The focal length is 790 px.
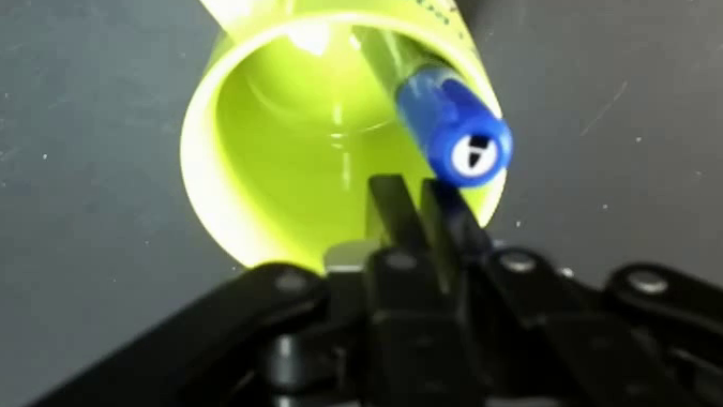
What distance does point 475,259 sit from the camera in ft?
0.46

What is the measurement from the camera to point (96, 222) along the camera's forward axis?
33.3 cm

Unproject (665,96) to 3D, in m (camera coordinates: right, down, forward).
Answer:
(0.112, -0.040, 0.305)

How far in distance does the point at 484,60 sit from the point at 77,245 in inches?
7.53

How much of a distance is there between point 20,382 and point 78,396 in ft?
1.08

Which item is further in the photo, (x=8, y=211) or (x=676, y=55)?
(x=8, y=211)

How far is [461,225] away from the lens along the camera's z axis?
5.93 inches

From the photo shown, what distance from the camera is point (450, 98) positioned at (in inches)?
6.58

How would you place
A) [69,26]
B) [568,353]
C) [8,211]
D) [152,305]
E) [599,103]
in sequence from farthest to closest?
[152,305] → [8,211] → [599,103] → [69,26] → [568,353]

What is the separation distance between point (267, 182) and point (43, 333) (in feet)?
0.59

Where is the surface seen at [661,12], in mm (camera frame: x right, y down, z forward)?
(105, -68, 287)

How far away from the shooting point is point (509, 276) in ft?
0.42

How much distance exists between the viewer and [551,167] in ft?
1.05

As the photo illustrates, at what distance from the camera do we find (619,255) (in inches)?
13.62

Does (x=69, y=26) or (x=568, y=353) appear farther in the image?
(x=69, y=26)

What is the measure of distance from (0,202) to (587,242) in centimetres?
25.0

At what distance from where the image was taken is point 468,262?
14.1 centimetres

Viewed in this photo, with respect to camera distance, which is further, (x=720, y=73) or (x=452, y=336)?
(x=720, y=73)

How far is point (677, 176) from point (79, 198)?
24.3cm

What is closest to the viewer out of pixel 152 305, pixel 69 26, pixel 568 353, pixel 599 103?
pixel 568 353

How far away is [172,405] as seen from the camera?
0.09m

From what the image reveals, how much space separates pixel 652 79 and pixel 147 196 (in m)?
0.20

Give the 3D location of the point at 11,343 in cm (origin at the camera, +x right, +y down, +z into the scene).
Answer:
(-17.0, 6.8, 37.2)
